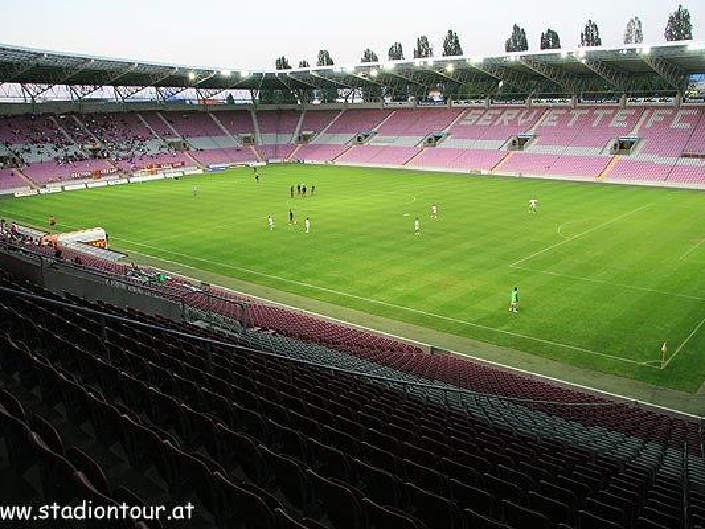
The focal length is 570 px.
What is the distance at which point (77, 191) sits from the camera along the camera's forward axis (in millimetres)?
62302

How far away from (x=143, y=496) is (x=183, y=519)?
24.1 inches

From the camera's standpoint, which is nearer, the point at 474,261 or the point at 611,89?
the point at 474,261

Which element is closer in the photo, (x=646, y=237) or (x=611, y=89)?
(x=646, y=237)

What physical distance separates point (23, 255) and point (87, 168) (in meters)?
58.3

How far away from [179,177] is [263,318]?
182 feet

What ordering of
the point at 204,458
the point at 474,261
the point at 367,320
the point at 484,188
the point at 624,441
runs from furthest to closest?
the point at 484,188
the point at 474,261
the point at 367,320
the point at 624,441
the point at 204,458

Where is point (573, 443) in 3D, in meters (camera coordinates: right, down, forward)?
(4.06, 3.30, 10.51)

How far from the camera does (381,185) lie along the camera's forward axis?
202 ft

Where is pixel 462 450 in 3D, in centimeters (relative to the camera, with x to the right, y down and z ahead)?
(156, 265, 815)

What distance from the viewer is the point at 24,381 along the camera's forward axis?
722 centimetres

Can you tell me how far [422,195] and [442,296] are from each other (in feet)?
97.3

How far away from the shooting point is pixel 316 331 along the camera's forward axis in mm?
20508

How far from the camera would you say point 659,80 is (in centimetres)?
7034

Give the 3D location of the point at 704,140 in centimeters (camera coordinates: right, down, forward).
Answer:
(3855, -1355, 6252)

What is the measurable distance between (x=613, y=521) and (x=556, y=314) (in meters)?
18.7

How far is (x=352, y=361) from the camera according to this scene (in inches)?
639

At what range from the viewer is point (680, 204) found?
47963 mm

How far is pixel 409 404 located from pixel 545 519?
5882 millimetres

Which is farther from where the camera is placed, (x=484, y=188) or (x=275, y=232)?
(x=484, y=188)

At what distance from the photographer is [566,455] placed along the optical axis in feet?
29.9

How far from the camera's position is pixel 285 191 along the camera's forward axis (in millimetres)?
58573

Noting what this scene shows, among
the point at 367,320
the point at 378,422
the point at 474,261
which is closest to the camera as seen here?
the point at 378,422
